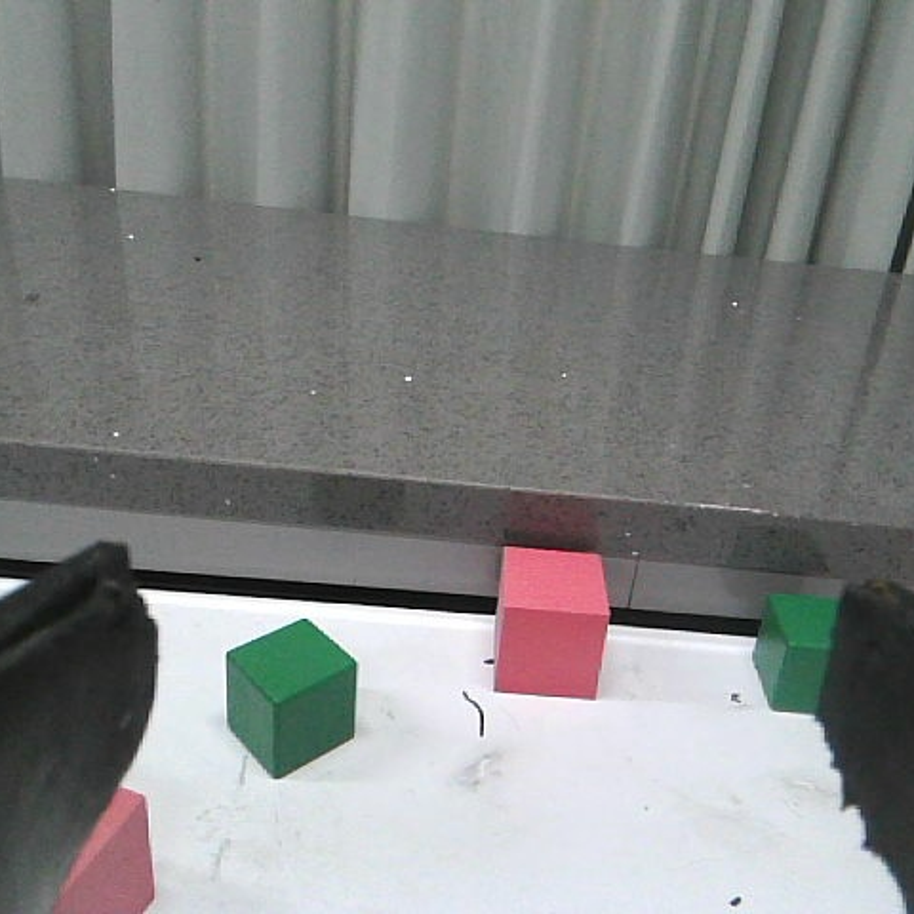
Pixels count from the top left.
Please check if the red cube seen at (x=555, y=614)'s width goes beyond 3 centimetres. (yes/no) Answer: Yes
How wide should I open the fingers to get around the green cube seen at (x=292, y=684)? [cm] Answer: 7.5 centimetres
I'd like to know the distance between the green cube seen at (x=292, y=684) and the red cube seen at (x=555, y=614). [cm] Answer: 14.3 centimetres
